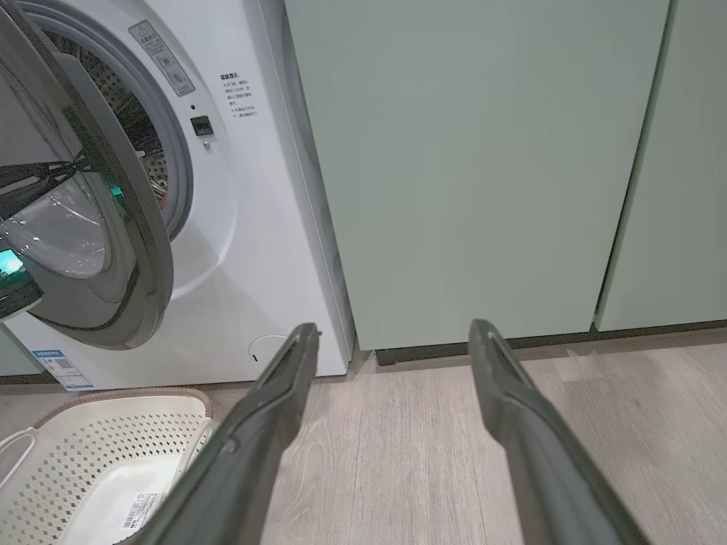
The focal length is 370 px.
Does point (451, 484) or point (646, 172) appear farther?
point (451, 484)

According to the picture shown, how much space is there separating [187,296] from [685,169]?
0.756 metres

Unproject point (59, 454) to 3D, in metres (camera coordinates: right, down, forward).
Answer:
(-0.468, 0.281, 0.576)

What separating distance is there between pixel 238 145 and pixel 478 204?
32.1 centimetres

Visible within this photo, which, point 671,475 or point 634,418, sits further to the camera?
point 634,418

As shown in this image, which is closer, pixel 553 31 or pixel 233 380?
pixel 553 31

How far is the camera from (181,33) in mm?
399

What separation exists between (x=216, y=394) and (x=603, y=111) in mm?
798

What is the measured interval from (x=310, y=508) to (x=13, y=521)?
400 millimetres

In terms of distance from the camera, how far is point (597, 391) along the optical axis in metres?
0.602

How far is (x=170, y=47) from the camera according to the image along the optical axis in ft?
1.384

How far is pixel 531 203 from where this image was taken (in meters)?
0.491

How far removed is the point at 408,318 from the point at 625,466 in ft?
1.260

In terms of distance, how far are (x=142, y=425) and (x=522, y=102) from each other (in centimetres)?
72.9

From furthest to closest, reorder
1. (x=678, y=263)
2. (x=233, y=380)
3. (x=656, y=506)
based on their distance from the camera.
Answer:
(x=233, y=380) > (x=678, y=263) > (x=656, y=506)

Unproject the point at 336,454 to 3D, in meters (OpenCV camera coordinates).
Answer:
(-0.042, 0.295, 0.593)

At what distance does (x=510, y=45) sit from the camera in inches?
15.41

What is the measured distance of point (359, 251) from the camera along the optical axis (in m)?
0.548

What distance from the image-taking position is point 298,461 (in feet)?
1.949

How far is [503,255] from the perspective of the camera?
0.538 metres

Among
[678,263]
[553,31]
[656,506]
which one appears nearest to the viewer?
[553,31]

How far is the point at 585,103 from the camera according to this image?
417 mm

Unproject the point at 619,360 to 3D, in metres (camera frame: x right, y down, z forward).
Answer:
(0.481, 0.167, 0.646)
